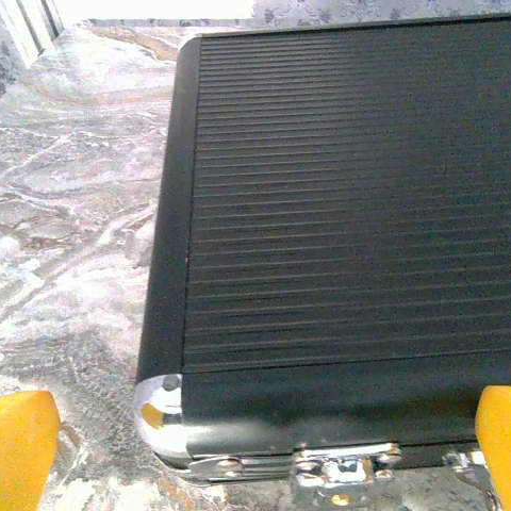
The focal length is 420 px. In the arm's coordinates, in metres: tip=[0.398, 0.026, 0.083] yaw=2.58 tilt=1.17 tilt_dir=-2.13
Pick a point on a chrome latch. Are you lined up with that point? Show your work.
Chrome latch: at (346, 478)
Spot straight below the gripper: (264, 418)
Offset right in the picture: about 0.020 m
Offset up in the picture: about -0.007 m
Picture right, in the arm's axes = (cos(yaw), sin(yaw)) = (cos(2.58), sin(2.58)) = (-0.846, 0.533)
Picture up, in the arm's axes = (-sin(yaw), cos(yaw)) = (-0.533, -0.846)
Move = offset right * picture right + offset up * picture up = 0.020 * (-0.846, 0.533) + (-0.007) * (-0.533, -0.846) = (-0.013, 0.017) m
New position = tip + move = (0.398, 0.026) + (-0.013, 0.017) = (0.385, 0.043) m
Length of the move = sqrt((-0.013)^2 + 0.017^2) = 0.021 m
Lined up (within 0.02 m)? 0.021 >= 0.02, so no
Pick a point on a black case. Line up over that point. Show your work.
Black case: at (375, 254)
Spot straight below the gripper: (264, 418)
Offset right in the picture: about 0.032 m
Offset up in the picture: about 0.045 m
Picture right, in the arm's axes = (cos(yaw), sin(yaw)) = (cos(2.58), sin(2.58)) = (-0.846, 0.533)
Picture up, in the arm's axes = (-sin(yaw), cos(yaw)) = (-0.533, -0.846)
Move = offset right * picture right + offset up * picture up = 0.032 * (-0.846, 0.533) + 0.045 * (-0.533, -0.846) = (-0.051, -0.021) m
New position = tip + move = (0.398, 0.026) + (-0.051, -0.021) = (0.347, 0.005) m
Length of the move = sqrt((-0.051)^2 + (-0.021)^2) = 0.055 m
Lined up before the move (within 0.02 m)? 0.055 >= 0.02, so no
